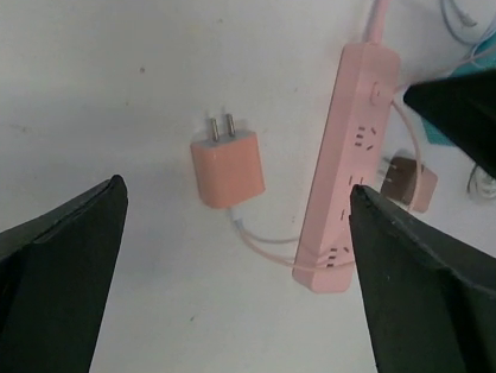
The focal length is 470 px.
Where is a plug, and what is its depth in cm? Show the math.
Pixel: (227, 160)
Edge pixels: (195, 167), (259, 155)
Size in the image = √((259 − 195)² + (167 − 155)²) = 65 px
Real size ≈ 4.3 cm
Depth = focal length × real size / size in the image = 470 × 4.3 / 65 = 31.1 cm
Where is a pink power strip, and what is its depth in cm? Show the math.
Pixel: (369, 68)
Edge pixels: (318, 291), (374, 45)
Size in the image = √((374 − 318)² + (291 − 45)²) = 252 px
Real size ≈ 19.7 cm
Depth = focal length × real size / size in the image = 470 × 19.7 / 252 = 36.7 cm
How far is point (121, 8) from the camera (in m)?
0.273
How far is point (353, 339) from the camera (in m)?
0.439
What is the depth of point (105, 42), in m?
0.270
